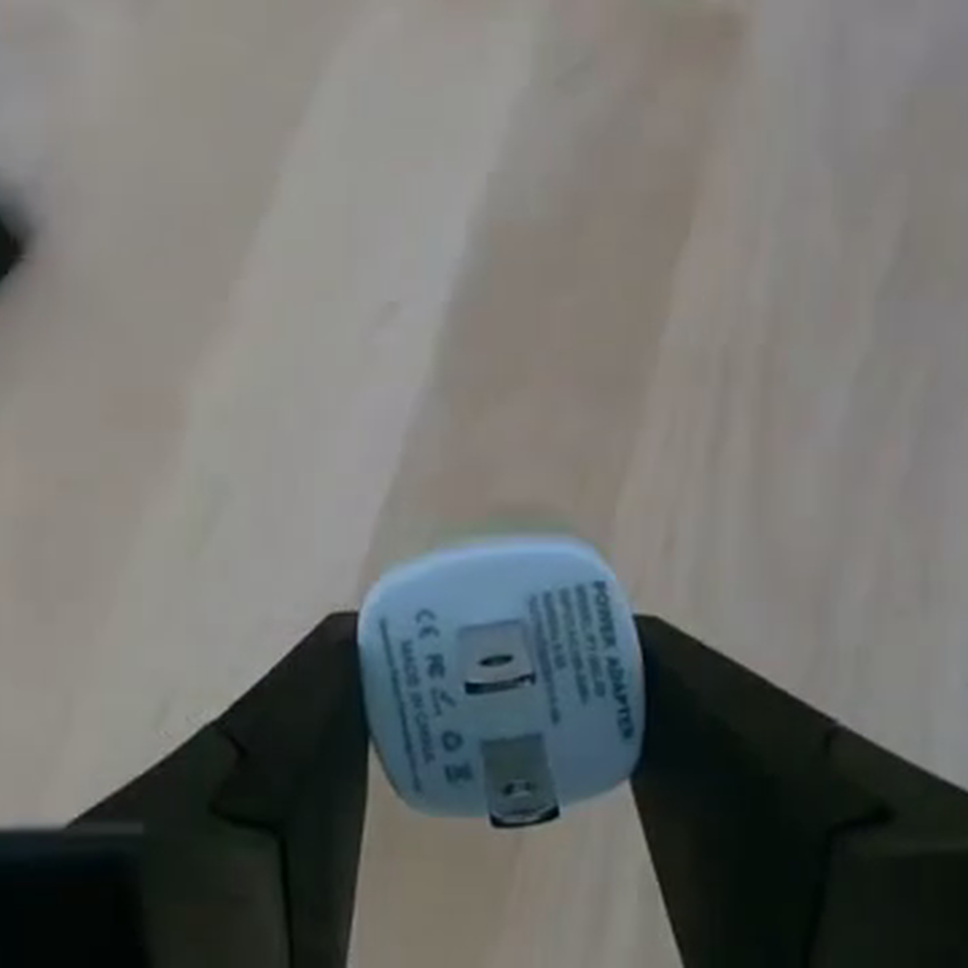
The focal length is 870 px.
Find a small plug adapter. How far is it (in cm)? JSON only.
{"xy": [498, 703], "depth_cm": 8.5}
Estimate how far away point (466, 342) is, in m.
0.190
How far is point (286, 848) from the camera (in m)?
0.061
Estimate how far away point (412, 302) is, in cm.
19.2
